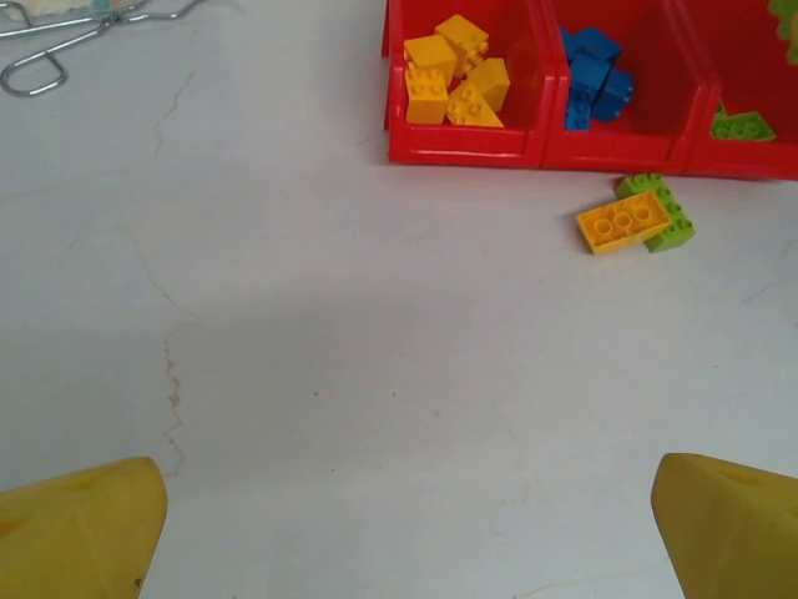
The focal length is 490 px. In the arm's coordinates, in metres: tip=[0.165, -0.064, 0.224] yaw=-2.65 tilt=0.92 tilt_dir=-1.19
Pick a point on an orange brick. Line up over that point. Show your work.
Orange brick: pixel (620, 225)
Spot straight below the gripper: (358, 523)
Gap right in the picture ≈ 0.197 m
Gap up in the picture ≈ 0.209 m
Picture right, in the arm's axes = (cos(yaw), sin(yaw)) = (cos(-2.65), sin(-2.65)) = (-0.882, -0.472)
Picture up, in the arm's axes = (-sin(yaw), cos(yaw)) = (0.472, -0.882)
Move = gap right × picture right + gap up × picture up = 0.197 × (-0.882, -0.472) + 0.209 × (0.472, -0.882) = (-0.075, -0.277) m
Target = tip + move = (0.165, -0.064) + (-0.075, -0.277) = (0.090, -0.341) m
Length of the move = √((-0.075)² + (-0.277)²) = 0.287 m
Lined up to begin with (within 0.02 m)? 0.287 ≥ 0.02, so no
